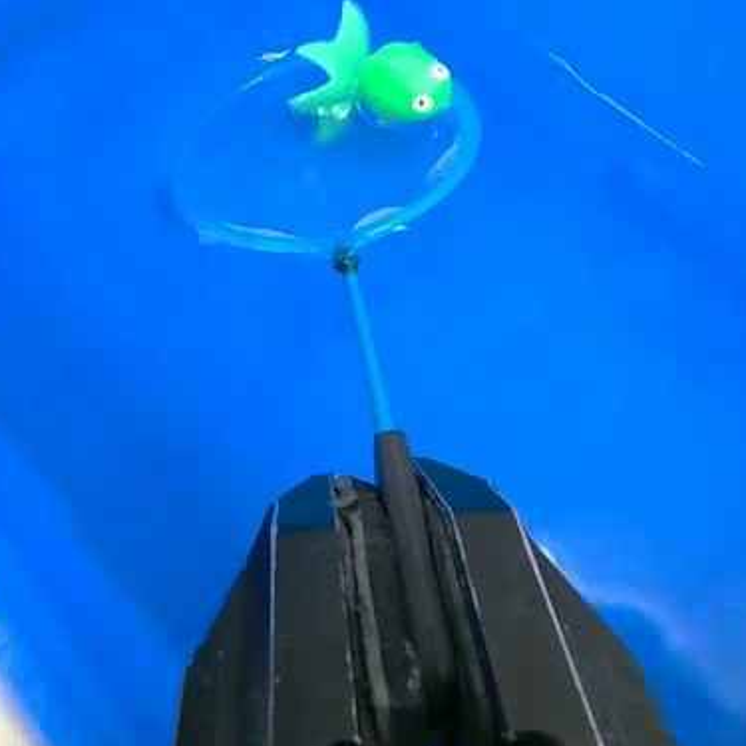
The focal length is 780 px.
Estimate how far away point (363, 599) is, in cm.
6.8
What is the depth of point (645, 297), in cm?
18.3
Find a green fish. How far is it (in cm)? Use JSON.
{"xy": [378, 76], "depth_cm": 17.1}
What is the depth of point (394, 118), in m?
0.178
